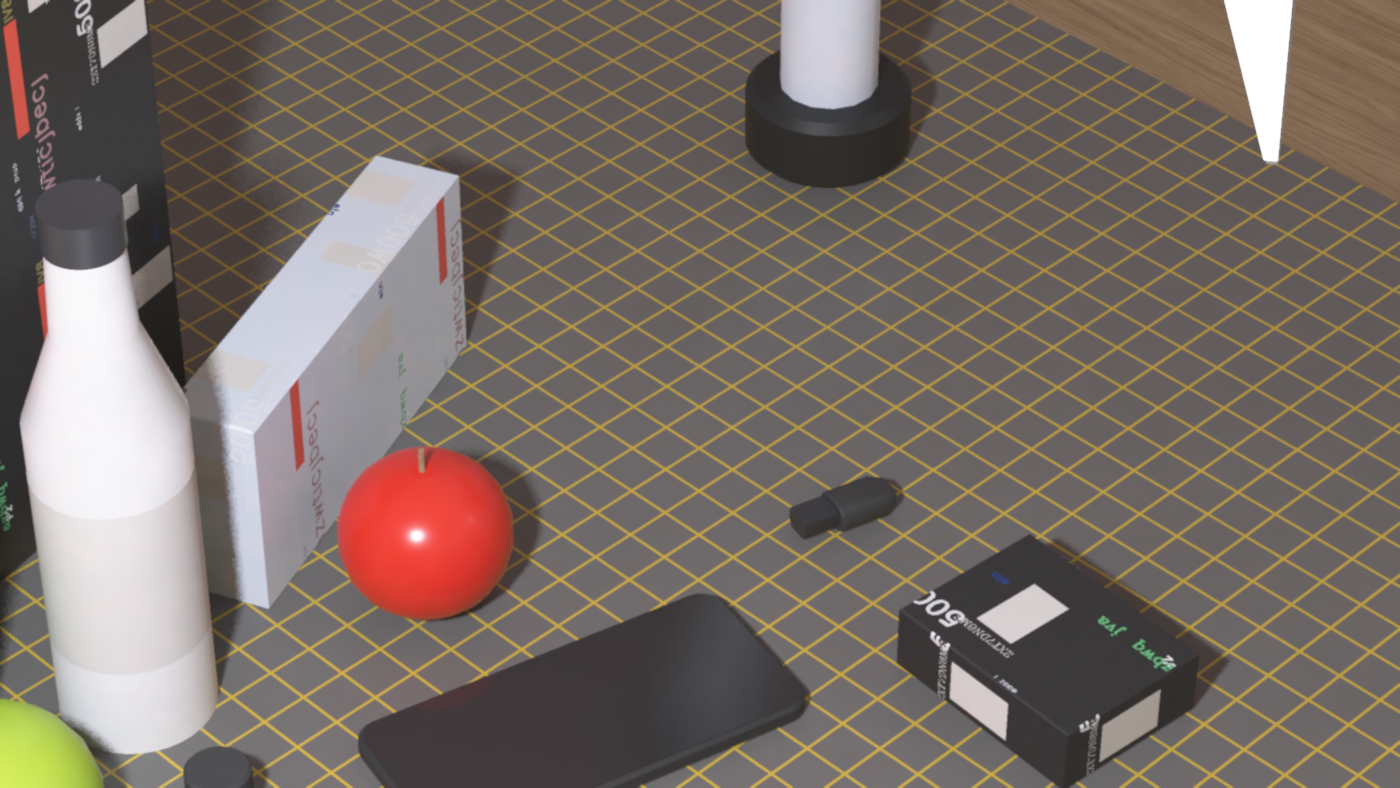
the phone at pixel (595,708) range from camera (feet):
4.8
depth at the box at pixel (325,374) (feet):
4.9
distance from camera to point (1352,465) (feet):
5.2
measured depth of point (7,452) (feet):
4.9
